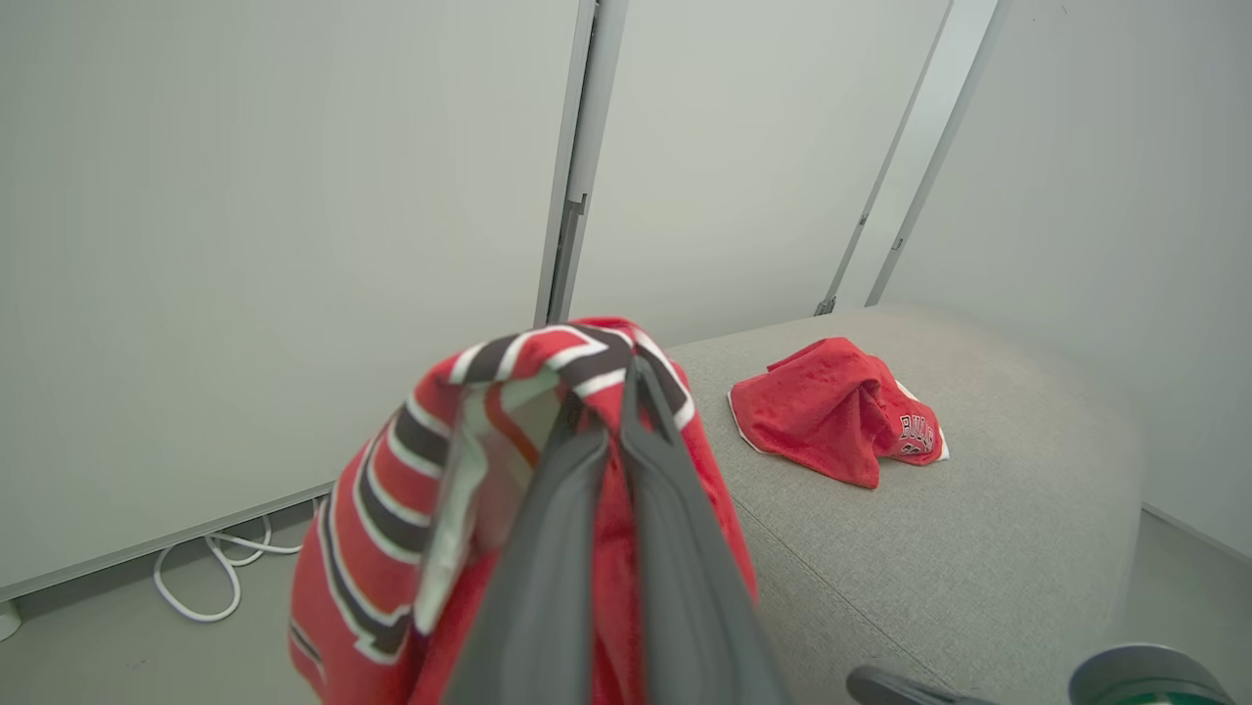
Find the depth of the garment seen at (827, 414). [centimetres] -> 44.6 centimetres
The garment seen at (827, 414) — how wide is it in reality? [centimetres] -> 16.8 centimetres
